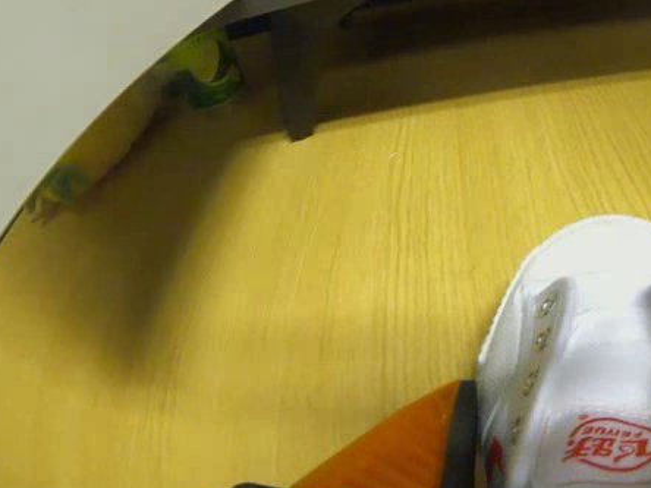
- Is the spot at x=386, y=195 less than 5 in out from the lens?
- Nope
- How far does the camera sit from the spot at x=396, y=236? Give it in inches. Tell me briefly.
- Maybe 10.1 in.
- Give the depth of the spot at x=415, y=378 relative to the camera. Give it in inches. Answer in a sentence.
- I'd estimate 7.8 in.
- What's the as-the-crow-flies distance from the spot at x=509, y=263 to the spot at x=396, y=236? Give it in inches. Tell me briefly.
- About 2.6 in apart.
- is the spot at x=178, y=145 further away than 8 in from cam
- Yep
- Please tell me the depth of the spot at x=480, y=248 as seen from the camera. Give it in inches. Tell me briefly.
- Around 9.0 in.
